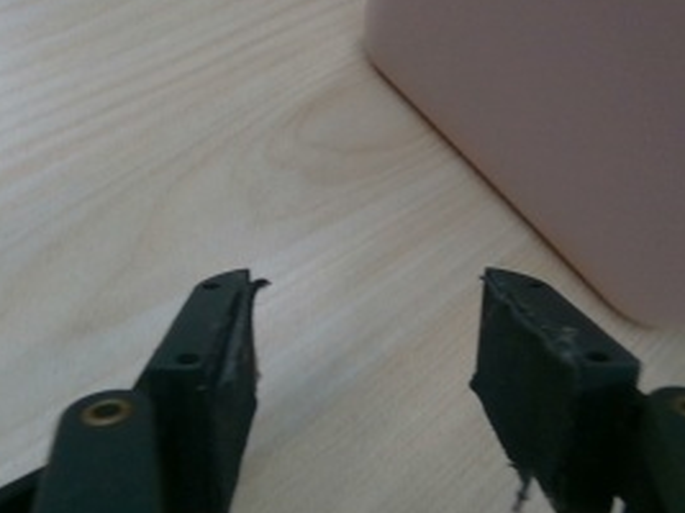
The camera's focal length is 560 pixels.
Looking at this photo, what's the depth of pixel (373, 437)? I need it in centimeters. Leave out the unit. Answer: 13.8
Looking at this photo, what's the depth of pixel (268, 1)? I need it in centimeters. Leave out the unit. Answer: 20.7
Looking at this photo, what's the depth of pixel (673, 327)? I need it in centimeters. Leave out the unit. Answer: 16.4
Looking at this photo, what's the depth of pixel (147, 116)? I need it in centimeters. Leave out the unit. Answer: 17.3
